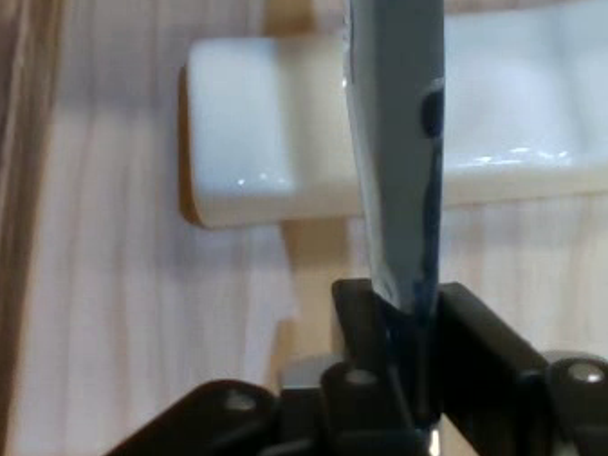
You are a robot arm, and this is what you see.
Prompt: I'd like the distance from the camera to point 466,267.
A: 48.7 centimetres
B: 92.6 centimetres
C: 25.6 centimetres
Response: C

Prompt: Estimate how far from the lens point 96,354 is.
A: 14.9 centimetres
B: 25.4 centimetres
C: 8.7 centimetres
Response: B

Prompt: Distance from camera: which is greater, point 9,346 or point 82,337?
A: point 82,337
B: point 9,346
Response: A

